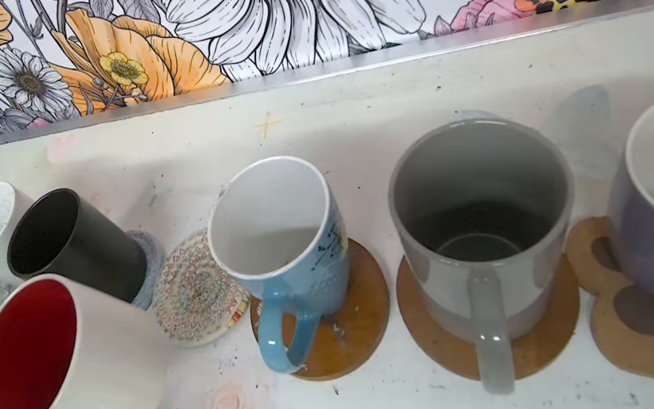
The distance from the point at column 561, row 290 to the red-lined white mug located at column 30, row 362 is 13.5 in.
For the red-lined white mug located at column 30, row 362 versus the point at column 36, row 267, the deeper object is the point at column 36, row 267.
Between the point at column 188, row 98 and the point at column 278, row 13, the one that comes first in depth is the point at column 278, row 13.
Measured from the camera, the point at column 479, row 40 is 18.0 in away.
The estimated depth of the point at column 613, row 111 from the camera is 14.9 in.
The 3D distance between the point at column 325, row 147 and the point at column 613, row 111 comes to 8.8 in.
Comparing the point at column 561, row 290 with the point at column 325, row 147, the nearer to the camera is the point at column 561, row 290.
